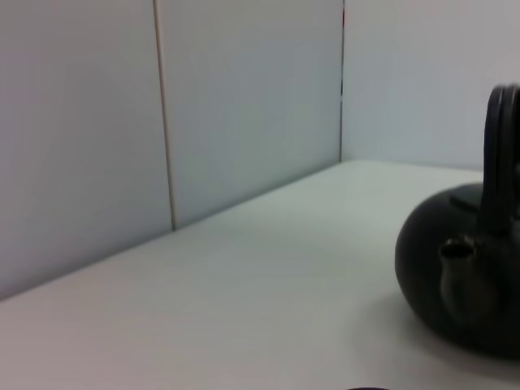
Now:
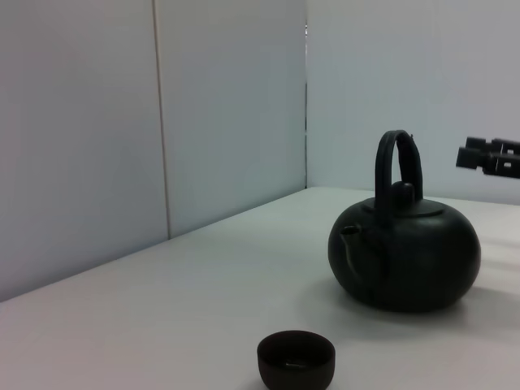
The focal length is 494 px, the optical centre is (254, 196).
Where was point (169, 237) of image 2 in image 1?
[173, 228]
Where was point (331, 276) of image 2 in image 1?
[393, 293]
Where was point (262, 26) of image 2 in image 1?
out of view
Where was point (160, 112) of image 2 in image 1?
[157, 65]
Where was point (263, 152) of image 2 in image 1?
[290, 118]
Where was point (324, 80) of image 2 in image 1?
[365, 28]
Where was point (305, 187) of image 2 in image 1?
[340, 160]
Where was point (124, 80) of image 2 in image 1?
[106, 20]
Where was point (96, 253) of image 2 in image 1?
[73, 254]
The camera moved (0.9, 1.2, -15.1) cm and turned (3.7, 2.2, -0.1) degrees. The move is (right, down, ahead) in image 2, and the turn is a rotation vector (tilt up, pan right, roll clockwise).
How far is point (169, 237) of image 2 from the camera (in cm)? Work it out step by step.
Same point in image 1: (173, 228)
Lens distortion: small
Corrected for the turn = (173, 228) rotated by (-3.7, -2.2, 0.1) degrees = (153, 260)
Disparity in y = 260 − 237 = 23 px
Pixels from centre = 260 − 196 = 64 px
Depth = (focal length × move down − pixels from centre × move ahead) ÷ disparity = (494 × 1.2 − 64 × (-15.1)) ÷ 23 = (592.8 − (-966.4)) ÷ 23 = 1559.2 ÷ 23 = 67.8 cm
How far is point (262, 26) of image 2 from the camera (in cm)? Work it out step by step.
Same point in image 1: out of view, so can't triangulate
Depth ≈ 79.5 cm
